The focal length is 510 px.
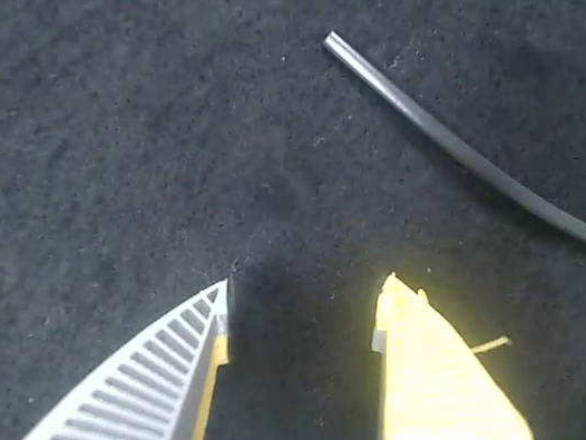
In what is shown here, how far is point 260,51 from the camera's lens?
4.87 inches

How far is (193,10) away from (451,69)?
65 millimetres

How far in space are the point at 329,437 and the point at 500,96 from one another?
0.317 ft

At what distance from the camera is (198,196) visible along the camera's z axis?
12.4 cm

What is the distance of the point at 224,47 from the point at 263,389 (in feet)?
0.280

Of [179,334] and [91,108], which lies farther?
[91,108]

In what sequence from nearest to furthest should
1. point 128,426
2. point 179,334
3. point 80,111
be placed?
point 128,426 → point 179,334 → point 80,111

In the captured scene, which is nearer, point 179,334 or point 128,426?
point 128,426

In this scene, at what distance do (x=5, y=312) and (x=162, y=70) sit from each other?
0.070m

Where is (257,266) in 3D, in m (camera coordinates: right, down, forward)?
(-0.009, 0.012, 0.126)

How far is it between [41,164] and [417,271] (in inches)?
3.81

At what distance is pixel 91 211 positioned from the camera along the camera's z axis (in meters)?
0.124

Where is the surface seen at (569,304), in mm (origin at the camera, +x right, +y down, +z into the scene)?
(72, 22, 134)

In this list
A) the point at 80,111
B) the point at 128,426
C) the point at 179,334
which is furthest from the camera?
the point at 80,111

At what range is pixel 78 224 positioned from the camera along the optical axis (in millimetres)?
123

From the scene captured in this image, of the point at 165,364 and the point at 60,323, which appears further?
the point at 60,323

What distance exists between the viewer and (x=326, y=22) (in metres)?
0.124

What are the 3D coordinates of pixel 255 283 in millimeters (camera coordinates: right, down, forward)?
(-9, 16, 126)

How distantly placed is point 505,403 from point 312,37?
0.090 metres

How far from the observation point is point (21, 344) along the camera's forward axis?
0.405ft

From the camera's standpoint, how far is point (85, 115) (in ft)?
0.404

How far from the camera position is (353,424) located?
0.429ft

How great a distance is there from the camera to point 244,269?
126mm
